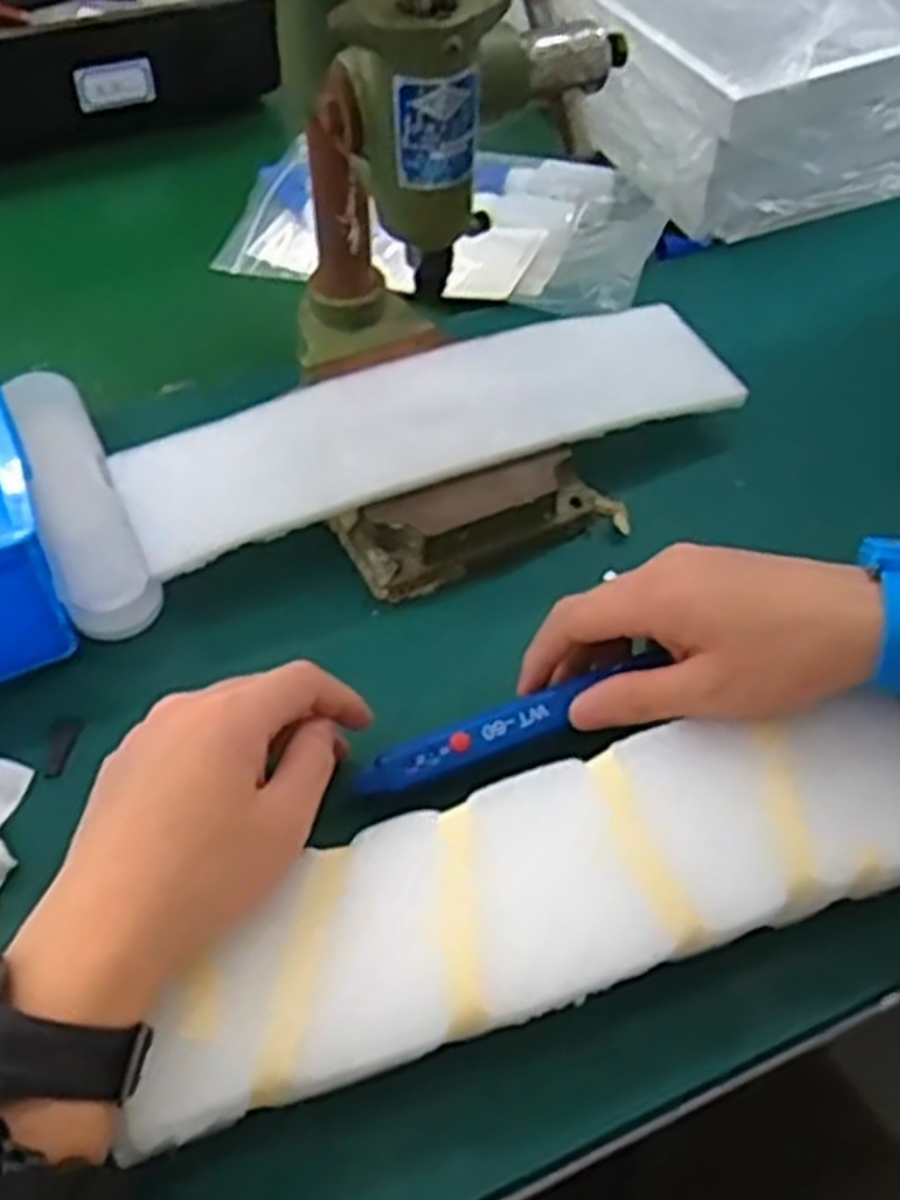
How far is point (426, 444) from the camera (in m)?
0.565
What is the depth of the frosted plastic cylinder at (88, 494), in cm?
56.0
